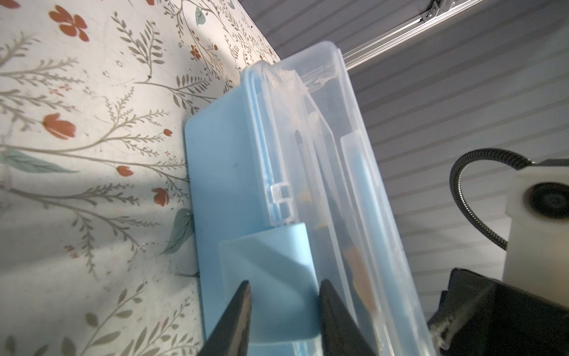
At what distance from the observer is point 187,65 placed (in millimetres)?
190

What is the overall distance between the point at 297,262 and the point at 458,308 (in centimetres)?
10.0

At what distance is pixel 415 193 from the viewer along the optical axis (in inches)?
24.22

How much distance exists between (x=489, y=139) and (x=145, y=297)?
78.6 cm

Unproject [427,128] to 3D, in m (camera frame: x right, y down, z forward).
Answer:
(0.432, -0.142, 0.603)

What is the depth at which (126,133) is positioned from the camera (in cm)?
12.2

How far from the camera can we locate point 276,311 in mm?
90

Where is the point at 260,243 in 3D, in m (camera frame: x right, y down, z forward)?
(-0.012, 0.030, 0.098)

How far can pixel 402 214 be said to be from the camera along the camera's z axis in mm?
629

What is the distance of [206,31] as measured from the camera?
0.238m

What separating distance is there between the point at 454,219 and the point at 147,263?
73.5cm

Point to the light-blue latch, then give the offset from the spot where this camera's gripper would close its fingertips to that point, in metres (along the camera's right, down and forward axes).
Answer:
(277, 256), offset (-0.003, -0.016, 0.001)

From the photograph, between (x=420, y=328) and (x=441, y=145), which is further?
(x=441, y=145)

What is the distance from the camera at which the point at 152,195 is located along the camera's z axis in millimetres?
125

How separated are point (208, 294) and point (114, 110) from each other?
0.398ft

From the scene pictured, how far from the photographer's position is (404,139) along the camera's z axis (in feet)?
2.061

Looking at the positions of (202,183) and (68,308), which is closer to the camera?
(68,308)

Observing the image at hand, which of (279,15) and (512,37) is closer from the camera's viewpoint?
(279,15)
